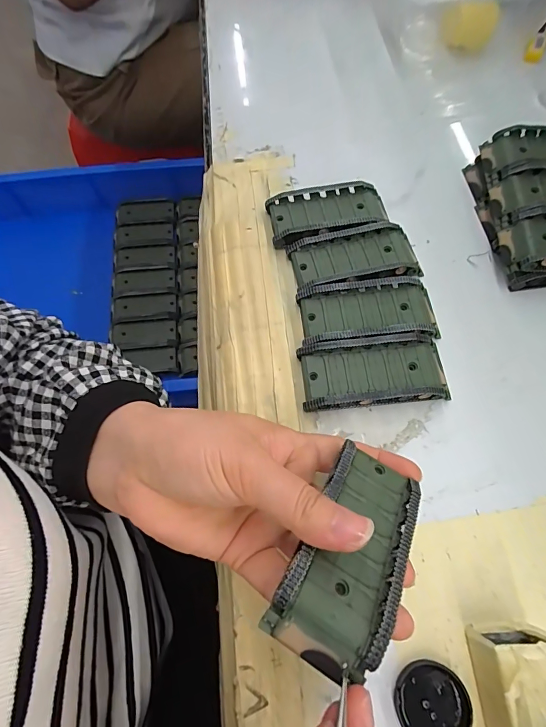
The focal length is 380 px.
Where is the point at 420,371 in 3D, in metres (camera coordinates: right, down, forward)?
(0.097, 0.005, 0.252)

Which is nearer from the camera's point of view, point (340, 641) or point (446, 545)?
point (340, 641)

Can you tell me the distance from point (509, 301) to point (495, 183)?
0.099 m

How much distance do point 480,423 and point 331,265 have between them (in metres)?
0.153

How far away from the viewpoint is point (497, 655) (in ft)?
0.579

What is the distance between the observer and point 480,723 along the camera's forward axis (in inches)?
7.53

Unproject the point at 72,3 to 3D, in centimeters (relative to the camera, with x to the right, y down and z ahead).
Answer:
(-29.3, -52.6, 55.9)

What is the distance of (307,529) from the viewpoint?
0.151 meters

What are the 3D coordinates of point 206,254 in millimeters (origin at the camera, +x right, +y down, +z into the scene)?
(-55, -90, 316)

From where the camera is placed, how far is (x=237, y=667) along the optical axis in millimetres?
201

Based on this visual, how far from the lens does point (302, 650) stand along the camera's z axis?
0.144 metres

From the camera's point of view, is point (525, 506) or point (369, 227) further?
point (369, 227)

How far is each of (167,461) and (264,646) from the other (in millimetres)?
126

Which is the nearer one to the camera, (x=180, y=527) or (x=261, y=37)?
(x=180, y=527)

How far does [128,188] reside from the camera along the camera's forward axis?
23.71 inches

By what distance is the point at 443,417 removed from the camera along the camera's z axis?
9.98 inches

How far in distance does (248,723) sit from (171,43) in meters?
0.839

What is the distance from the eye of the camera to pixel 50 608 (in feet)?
0.542

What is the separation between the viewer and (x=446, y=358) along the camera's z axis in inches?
10.56

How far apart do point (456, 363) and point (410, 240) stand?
11.1 centimetres

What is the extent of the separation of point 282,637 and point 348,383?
0.146 m

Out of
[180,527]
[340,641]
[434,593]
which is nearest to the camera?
[340,641]

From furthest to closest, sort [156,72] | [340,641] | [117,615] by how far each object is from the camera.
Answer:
[156,72] → [117,615] → [340,641]
